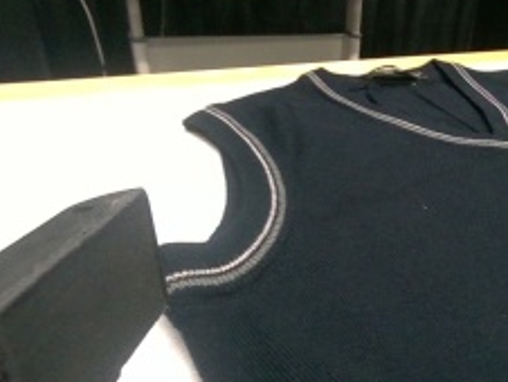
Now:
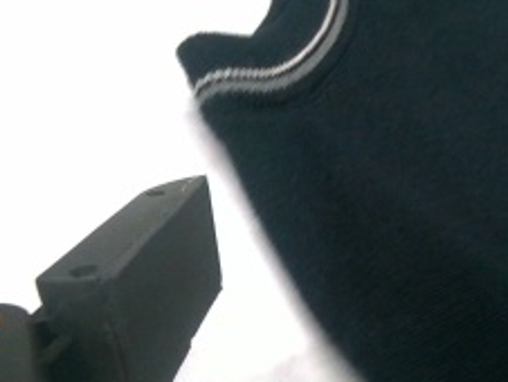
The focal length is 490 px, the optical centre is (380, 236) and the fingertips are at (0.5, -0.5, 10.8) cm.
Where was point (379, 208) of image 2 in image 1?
[310, 373]
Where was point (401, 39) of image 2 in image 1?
[328, 235]
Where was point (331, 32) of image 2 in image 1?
[272, 233]
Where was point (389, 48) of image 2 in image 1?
[319, 240]
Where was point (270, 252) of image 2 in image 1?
out of view
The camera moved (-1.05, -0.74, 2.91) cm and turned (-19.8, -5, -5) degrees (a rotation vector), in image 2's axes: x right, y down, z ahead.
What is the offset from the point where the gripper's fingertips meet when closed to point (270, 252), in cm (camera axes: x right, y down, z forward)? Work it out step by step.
Match in image 1: out of view, so can't triangulate
Depth ≈ 13.3 cm
Right of the camera = (x - centre x) × depth / focal length = (270 - 380) × 13.3 / 490 = -3.0 cm
Down from the camera = (y - centre y) × depth / focal length = (252 - 236) × 13.3 / 490 = 0.4 cm
From the fingertips = (right, down, depth) - fingertips = (-3.0, 0.4, 13.3) - (0.5, -0.5, 10.8) = (-3.5, 0.9, 2.5) cm
Between the fingers? no
